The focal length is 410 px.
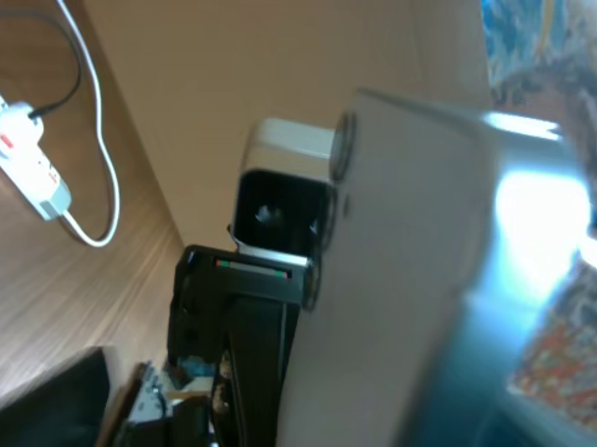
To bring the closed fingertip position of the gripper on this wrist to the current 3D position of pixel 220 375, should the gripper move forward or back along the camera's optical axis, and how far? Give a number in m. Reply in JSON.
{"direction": "forward", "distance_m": 0.060}

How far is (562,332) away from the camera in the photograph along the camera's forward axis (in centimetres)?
279.8

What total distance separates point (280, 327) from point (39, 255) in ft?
1.60

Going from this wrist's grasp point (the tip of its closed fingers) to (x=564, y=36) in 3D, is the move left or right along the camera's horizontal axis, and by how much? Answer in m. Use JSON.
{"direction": "right", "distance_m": 1.411}

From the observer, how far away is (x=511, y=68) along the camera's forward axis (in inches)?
88.64

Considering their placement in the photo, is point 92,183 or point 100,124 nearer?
point 92,183

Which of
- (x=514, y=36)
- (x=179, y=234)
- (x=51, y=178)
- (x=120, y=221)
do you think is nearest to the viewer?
(x=51, y=178)

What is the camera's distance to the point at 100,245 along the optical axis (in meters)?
0.64

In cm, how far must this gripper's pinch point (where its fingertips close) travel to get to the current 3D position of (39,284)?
50.8

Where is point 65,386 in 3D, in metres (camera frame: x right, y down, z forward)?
(-0.041, 0.029, 0.068)

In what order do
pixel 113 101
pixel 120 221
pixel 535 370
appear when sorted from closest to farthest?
pixel 120 221 → pixel 113 101 → pixel 535 370

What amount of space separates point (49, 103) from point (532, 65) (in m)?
2.43

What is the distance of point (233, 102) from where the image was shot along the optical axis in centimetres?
88.1

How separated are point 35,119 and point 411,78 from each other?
0.72 meters

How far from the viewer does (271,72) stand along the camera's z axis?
2.821ft

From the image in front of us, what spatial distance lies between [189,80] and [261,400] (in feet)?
2.80

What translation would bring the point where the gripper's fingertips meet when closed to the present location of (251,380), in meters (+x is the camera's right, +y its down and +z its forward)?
(-0.009, 0.016, 0.031)

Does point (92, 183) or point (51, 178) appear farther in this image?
point (92, 183)

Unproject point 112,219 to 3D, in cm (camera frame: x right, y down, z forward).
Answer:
(-33.1, -0.8, 69.9)

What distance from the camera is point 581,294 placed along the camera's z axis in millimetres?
2700

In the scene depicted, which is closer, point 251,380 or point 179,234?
point 251,380

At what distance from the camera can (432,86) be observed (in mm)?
891

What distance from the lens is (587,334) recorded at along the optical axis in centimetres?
272.8

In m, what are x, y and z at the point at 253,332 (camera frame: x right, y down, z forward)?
(-0.016, 0.037, 0.138)

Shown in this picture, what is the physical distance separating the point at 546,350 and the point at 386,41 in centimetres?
283.4

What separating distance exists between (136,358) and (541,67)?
249.7cm

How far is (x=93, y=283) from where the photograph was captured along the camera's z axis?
599mm
